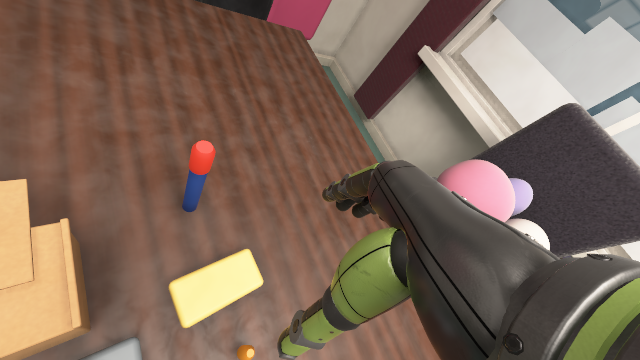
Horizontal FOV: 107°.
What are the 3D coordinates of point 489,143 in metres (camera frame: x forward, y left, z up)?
(1.418, -0.997, 0.215)

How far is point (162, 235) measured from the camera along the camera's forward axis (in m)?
0.391

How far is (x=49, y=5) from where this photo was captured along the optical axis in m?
0.490

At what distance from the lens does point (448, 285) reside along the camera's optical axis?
0.225 ft

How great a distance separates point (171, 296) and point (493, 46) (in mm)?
1942

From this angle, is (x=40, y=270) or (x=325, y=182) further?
(x=325, y=182)

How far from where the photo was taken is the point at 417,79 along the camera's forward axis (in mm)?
1883

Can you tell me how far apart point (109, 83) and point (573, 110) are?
1474 mm

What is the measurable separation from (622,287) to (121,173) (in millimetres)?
533

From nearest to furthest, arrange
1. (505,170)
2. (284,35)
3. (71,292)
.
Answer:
(71,292) < (284,35) < (505,170)

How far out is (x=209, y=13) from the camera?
740 mm

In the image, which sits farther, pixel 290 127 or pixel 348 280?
pixel 290 127

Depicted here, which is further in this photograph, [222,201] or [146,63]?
[146,63]

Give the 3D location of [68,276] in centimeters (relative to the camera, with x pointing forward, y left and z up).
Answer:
(25.4, 26.5, -10.2)

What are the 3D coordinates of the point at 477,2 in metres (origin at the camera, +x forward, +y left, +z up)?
(1.406, -0.919, 1.035)

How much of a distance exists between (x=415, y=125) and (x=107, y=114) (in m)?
1.935

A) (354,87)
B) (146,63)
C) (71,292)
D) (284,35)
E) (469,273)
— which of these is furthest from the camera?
(354,87)

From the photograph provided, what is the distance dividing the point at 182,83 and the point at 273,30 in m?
0.478

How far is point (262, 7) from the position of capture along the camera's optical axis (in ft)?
3.056

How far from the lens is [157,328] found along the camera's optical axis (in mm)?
334

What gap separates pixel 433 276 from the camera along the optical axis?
2.87 inches

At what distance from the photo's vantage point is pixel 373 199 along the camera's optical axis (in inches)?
4.90

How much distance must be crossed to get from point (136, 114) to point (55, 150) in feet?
0.445
